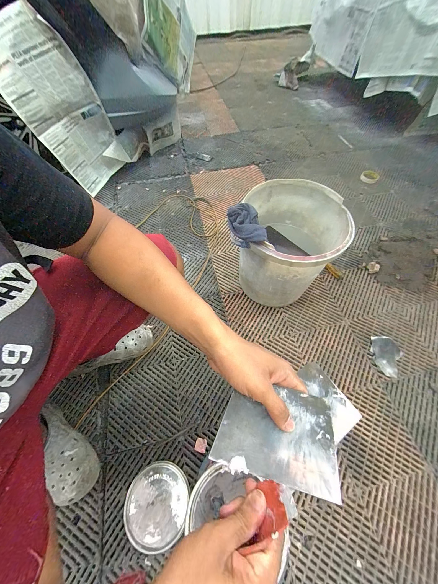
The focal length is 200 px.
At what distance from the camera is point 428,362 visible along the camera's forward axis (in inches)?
24.71

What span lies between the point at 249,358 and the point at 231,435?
0.101m

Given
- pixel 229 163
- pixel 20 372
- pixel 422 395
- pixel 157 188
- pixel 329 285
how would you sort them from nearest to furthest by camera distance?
1. pixel 20 372
2. pixel 422 395
3. pixel 329 285
4. pixel 157 188
5. pixel 229 163

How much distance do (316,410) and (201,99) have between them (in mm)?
2243

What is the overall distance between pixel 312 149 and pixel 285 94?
0.936 metres

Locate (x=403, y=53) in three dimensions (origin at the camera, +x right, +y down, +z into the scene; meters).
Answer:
(0.927, -1.199, 1.017)

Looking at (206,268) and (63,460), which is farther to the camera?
(206,268)

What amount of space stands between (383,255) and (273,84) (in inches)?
82.45

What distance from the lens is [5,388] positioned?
0.249m

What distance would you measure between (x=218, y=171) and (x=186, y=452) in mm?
1294

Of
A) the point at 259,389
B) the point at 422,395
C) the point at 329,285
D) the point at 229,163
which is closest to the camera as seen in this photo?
the point at 259,389

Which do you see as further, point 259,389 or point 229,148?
point 229,148

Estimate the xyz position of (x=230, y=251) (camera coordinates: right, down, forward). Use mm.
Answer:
(49, -176, 886)

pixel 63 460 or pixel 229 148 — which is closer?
pixel 63 460

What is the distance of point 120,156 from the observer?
3.435 ft

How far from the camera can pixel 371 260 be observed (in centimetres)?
81.9

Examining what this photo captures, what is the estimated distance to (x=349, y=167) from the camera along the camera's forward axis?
47.01 inches

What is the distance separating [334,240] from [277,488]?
0.621 metres

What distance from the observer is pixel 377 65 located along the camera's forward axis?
3.593ft

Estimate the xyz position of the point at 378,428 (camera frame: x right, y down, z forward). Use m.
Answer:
(0.436, 0.372, 0.554)

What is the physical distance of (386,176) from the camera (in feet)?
3.678

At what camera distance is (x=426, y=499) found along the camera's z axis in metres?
0.479

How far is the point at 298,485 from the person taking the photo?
22.6cm
